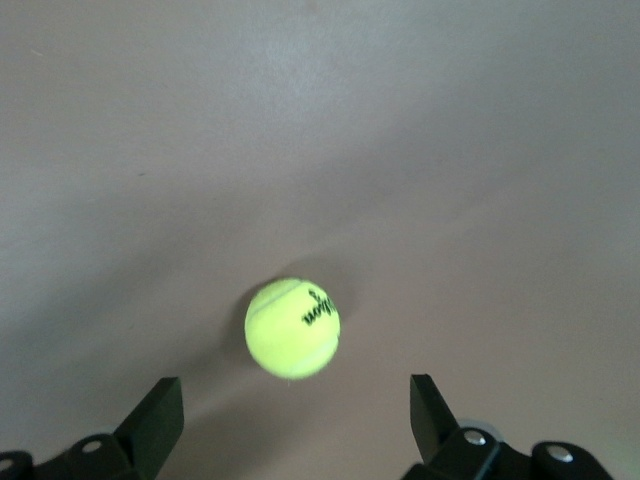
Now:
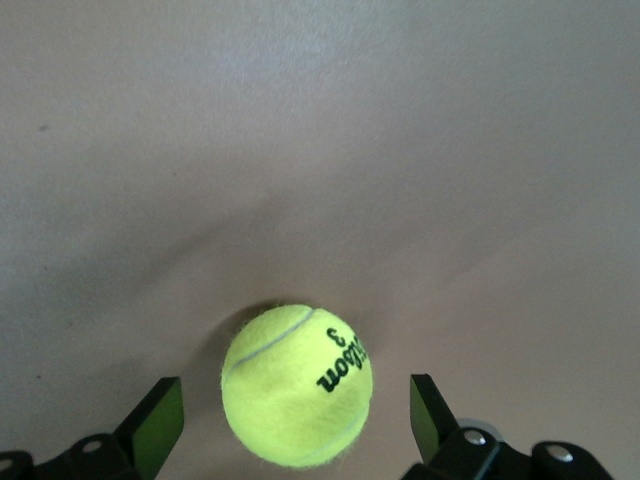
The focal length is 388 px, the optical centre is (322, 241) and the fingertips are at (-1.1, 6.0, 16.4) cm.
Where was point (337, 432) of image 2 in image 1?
[316, 349]
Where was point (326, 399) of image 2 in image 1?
[307, 329]
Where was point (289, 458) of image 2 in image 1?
[286, 366]
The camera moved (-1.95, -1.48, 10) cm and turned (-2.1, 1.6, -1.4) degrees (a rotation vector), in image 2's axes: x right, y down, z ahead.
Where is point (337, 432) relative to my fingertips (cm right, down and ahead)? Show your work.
Match in image 1: (316, 349)
Lens distortion: small
Corrected for the turn = (316, 349) rotated by (2.1, -1.6, 1.4) degrees = (303, 334)
Shift in y = 334 - 432 = -98 px
Pixels from centre = 334 - 241 = 93 px
Depth = (focal length * move down - pixels from centre * move ahead) / shift = (388 * (-1.48) - 93 * 10) / (-98) = (-574.24 - 930) / (-98) = -1504.24 / (-98) = 15.3 cm
Right of the camera = (x - centre x) * depth / focal length = (337 - 322) * 15.3 / 388 = 0.6 cm
Down from the camera = (y - centre y) * depth / focal length = (432 - 241) * 15.3 / 388 = 7.5 cm
From the fingertips = (right, down, depth) - fingertips = (0.6, 7.5, 15.3) - (-1.1, 6.0, 16.4) = (1.7, 1.5, -1.1) cm
If I closed now, would that point be between the fingertips? maybe
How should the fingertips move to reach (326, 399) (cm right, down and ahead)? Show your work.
Match in image 1: (307, 329)
Lens distortion: small
Corrected for the turn = (307, 329) rotated by (2.1, -1.6, 1.4) degrees = (294, 314)
Shift in y = 314 - 399 = -85 px
Pixels from centre = 314 - 241 = 73 px
Depth = (focal length * move down - pixels from centre * move ahead) / shift = (388 * (-1.48) - 73 * 10) / (-85) = (-574.24 - 730) / (-85) = -1304.24 / (-85) = 15.3 cm
Right of the camera = (x - centre x) * depth / focal length = (326 - 322) * 15.3 / 388 = 0.2 cm
Down from the camera = (y - centre y) * depth / focal length = (399 - 241) * 15.3 / 388 = 6.2 cm
From the fingertips = (right, down, depth) - fingertips = (0.2, 6.2, 15.3) - (-1.1, 6.0, 16.4) = (1.3, 0.2, -1.1) cm
If I closed now, would that point be between the fingertips? yes
